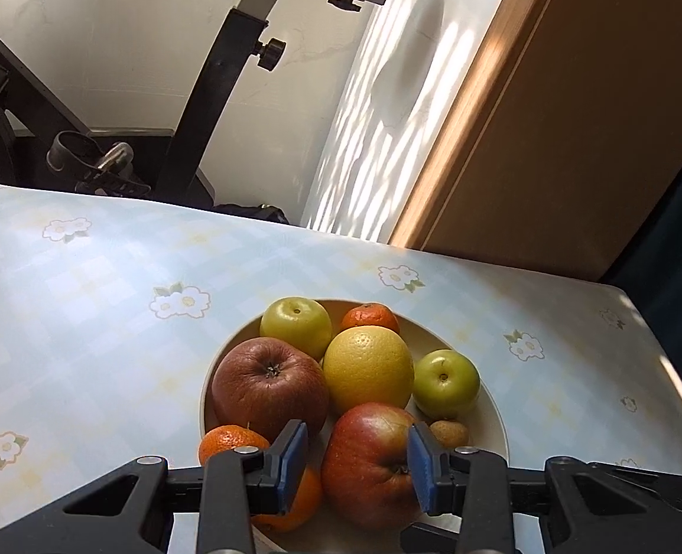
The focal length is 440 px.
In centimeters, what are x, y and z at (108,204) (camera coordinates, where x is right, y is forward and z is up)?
(-22.1, 37.7, 7.4)

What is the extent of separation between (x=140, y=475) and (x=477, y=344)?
339mm

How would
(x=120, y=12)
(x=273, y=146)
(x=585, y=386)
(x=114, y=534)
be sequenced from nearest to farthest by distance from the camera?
1. (x=114, y=534)
2. (x=585, y=386)
3. (x=120, y=12)
4. (x=273, y=146)

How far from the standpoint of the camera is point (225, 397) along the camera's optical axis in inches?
8.47

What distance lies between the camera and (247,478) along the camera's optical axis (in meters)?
0.096

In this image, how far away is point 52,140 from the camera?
630 millimetres

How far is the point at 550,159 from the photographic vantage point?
434mm

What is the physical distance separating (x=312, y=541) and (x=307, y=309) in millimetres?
139

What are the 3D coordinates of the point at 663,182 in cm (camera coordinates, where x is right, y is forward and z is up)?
(42.9, 46.8, 14.2)

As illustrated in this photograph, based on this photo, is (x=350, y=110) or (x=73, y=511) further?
(x=350, y=110)

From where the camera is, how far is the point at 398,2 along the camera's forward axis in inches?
27.15

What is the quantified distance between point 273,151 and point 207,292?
0.797 meters

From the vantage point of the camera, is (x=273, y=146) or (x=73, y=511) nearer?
(x=73, y=511)

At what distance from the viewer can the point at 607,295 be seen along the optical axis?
542 mm

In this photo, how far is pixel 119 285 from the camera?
0.306 meters

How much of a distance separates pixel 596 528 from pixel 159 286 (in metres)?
0.322

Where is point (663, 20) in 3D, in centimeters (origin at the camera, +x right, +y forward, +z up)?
(33.3, 31.2, 28.7)

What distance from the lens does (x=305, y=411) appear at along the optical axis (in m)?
0.212

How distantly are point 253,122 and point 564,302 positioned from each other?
31.56 inches

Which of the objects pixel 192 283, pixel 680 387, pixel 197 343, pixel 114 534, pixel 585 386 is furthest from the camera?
pixel 680 387

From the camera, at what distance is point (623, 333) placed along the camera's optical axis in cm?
47.8

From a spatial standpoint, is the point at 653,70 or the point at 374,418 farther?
the point at 653,70

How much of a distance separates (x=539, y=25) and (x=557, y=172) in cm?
17.6
